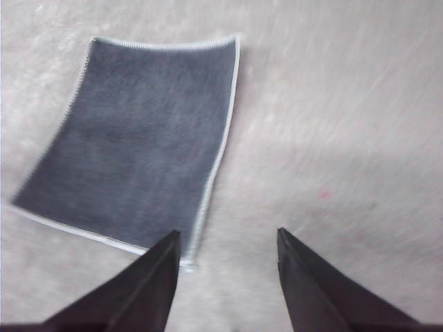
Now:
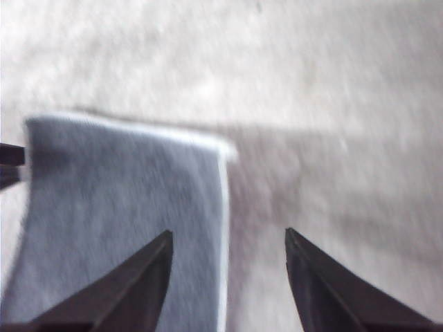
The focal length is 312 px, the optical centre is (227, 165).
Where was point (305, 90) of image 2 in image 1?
[270, 29]
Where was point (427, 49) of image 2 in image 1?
[318, 14]
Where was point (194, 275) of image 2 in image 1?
[211, 108]
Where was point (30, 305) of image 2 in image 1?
[76, 154]
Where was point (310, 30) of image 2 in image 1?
[272, 8]
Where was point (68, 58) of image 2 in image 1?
[112, 20]
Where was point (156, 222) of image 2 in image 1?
[185, 91]
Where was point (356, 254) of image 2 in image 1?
[292, 82]
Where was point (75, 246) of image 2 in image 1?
[120, 114]
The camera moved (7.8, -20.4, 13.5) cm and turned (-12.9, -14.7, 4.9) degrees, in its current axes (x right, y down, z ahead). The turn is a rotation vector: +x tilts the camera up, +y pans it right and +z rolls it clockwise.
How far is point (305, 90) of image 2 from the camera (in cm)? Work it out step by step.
Match in image 1: (270, 29)
Lens distortion: small
Without the rotation = (270, 29) rotated by (12.9, 14.7, -4.9) degrees = (352, -89)
Parallax in y = -89 − 90 = -179 px
Pixels from centre = -89 − 165 = -254 px
Depth = (focal length × move down − pixels from centre × move ahead) ÷ parallax = (312 × (-20.4) − (-254) × 13.5) ÷ (-179) = (-6364.8 − (-3429)) ÷ (-179) = -2935.8 ÷ (-179) = 16.4 cm
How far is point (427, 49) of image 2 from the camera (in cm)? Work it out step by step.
Match in image 1: (318, 14)
Lens distortion: small
Without the rotation = (318, 14) rotated by (12.9, 14.7, -4.9) degrees = (418, -128)
Parallax in y = -128 − 49 = -177 px
Pixels from centre = -128 − 165 = -293 px
Depth = (focal length × move down − pixels from centre × move ahead) ÷ parallax = (312 × (-20.4) − (-293) × 13.5) ÷ (-177) = (-6364.8 − (-3955.5)) ÷ (-177) = -2409.3 ÷ (-177) = 13.6 cm
